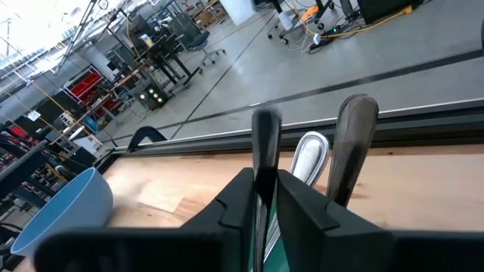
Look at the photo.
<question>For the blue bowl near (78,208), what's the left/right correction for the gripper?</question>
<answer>For the blue bowl near (78,208): 240 millimeters to the left.</answer>
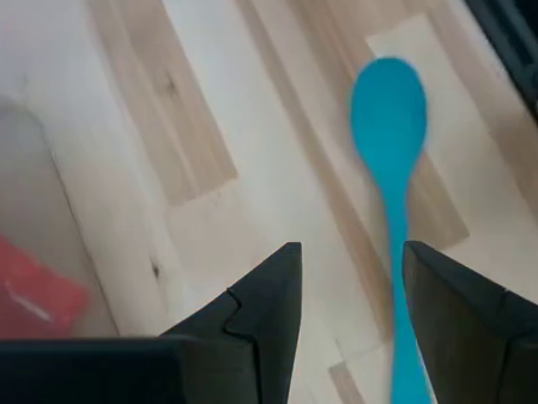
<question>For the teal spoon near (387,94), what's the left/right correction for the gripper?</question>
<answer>For the teal spoon near (387,94): 22 millimeters to the right.</answer>
